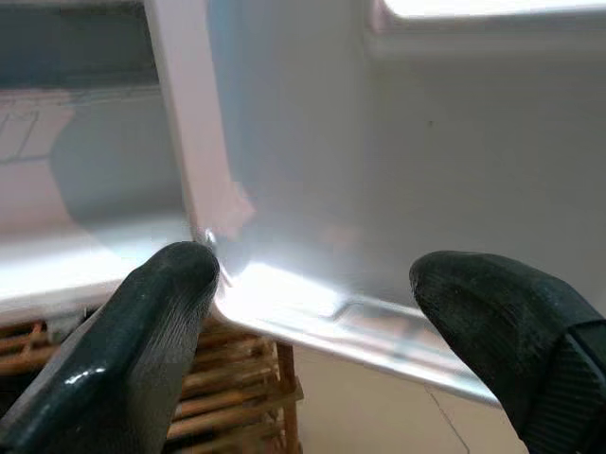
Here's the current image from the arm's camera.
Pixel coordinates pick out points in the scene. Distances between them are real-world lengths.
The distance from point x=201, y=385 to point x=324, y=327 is 39.0cm.
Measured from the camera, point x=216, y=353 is 64.1cm away.
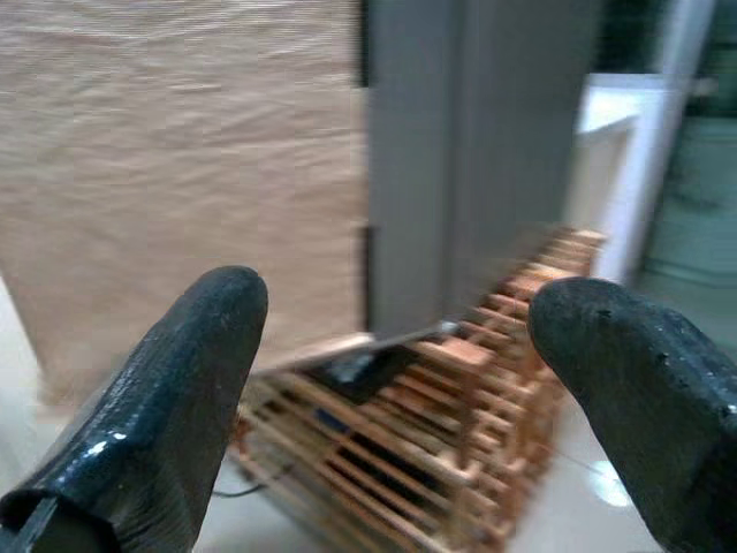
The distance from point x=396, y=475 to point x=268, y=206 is 57.7cm.
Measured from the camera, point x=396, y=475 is 76.6cm away.
